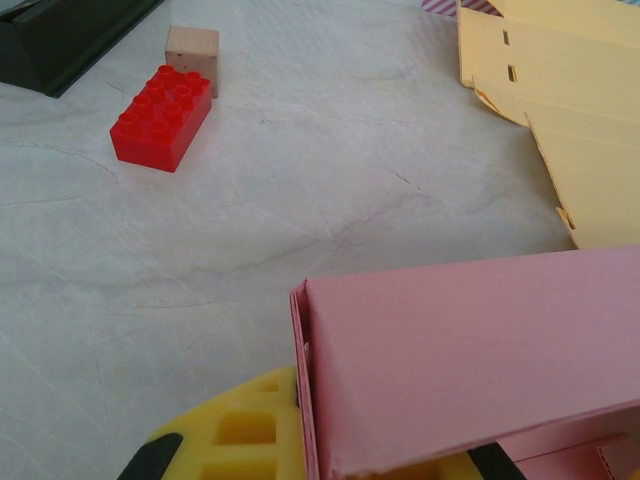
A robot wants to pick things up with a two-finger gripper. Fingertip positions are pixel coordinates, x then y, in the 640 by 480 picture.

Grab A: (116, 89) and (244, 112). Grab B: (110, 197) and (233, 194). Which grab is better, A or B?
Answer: A

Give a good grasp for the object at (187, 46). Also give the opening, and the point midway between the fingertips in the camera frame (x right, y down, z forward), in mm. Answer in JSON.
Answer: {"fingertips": [[134, 94], [224, 113]], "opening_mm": 55, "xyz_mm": [-81, -83, 234]}

